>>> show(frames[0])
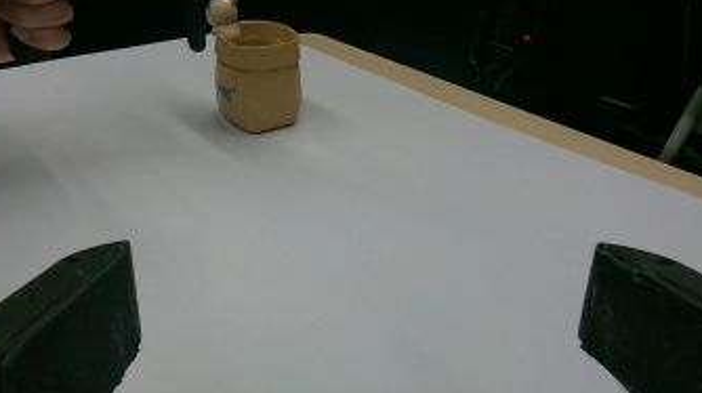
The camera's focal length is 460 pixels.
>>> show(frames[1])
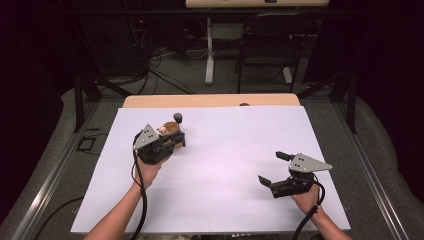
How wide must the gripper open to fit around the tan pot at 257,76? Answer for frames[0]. The real-world width of the tan pot at 257,76 is close to 0.072 metres.
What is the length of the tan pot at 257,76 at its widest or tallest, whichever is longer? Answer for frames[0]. The longest side of the tan pot at 257,76 is approximately 0.104 metres.
